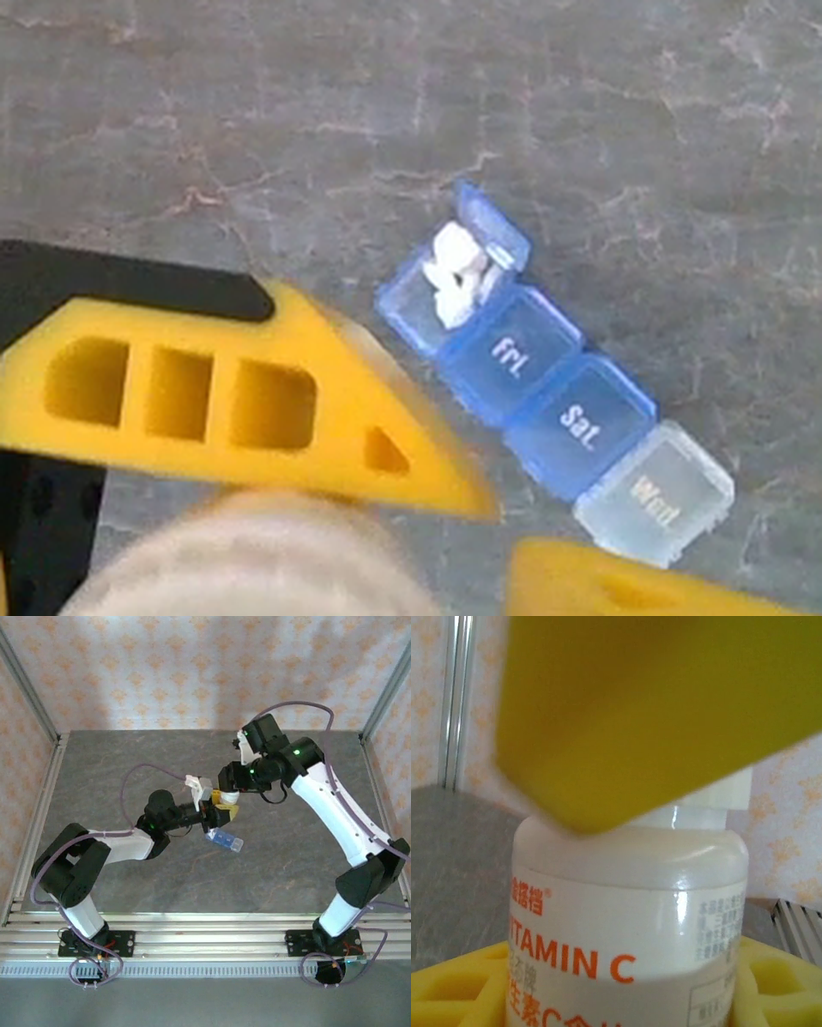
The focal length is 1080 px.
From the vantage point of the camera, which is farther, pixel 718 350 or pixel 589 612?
pixel 718 350

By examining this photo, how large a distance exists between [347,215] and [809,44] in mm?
151

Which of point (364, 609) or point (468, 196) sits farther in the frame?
point (468, 196)

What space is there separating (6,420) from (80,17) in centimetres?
29.8

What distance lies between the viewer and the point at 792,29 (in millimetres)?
328

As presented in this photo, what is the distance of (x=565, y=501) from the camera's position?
1.101 ft

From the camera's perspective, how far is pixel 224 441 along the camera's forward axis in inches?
5.18

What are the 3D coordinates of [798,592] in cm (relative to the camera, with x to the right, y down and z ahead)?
(11.1, 8.1, 34.1)

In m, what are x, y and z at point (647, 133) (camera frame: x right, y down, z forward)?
(0.072, -0.054, 0.341)

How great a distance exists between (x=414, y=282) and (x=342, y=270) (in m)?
0.03

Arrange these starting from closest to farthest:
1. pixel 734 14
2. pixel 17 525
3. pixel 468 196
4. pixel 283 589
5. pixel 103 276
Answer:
pixel 283 589 < pixel 103 276 < pixel 17 525 < pixel 468 196 < pixel 734 14

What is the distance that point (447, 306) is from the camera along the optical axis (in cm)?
34.8

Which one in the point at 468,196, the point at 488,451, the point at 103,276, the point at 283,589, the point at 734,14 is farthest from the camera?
the point at 488,451

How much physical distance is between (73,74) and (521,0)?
0.17 metres

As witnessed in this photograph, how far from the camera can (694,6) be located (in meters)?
0.33

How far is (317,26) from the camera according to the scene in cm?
36.5

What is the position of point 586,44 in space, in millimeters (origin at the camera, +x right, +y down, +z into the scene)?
(55, -83, 343)

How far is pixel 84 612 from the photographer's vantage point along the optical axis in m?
0.08

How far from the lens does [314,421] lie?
0.13m

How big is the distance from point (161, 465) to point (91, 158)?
287mm

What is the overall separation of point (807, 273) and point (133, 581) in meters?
0.29

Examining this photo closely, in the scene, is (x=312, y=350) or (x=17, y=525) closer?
(x=312, y=350)

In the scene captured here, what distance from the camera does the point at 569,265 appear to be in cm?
35.0
